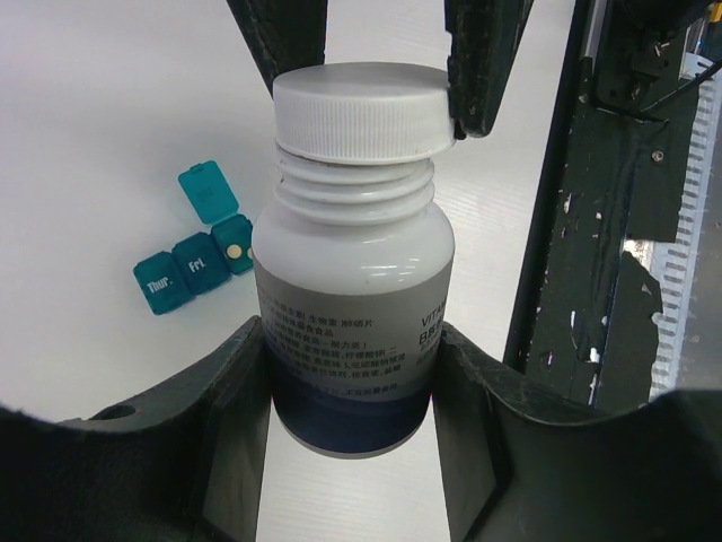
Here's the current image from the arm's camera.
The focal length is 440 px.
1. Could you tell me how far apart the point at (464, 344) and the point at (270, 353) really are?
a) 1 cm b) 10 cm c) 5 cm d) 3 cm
c) 5 cm
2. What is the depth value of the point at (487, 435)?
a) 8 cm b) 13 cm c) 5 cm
a) 8 cm
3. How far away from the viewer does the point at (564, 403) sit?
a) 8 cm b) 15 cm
a) 8 cm
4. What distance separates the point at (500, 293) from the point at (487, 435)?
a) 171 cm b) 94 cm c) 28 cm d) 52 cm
c) 28 cm
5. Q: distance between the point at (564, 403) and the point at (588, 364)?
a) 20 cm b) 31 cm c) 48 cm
b) 31 cm
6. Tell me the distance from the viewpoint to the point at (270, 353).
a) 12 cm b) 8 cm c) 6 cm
a) 12 cm
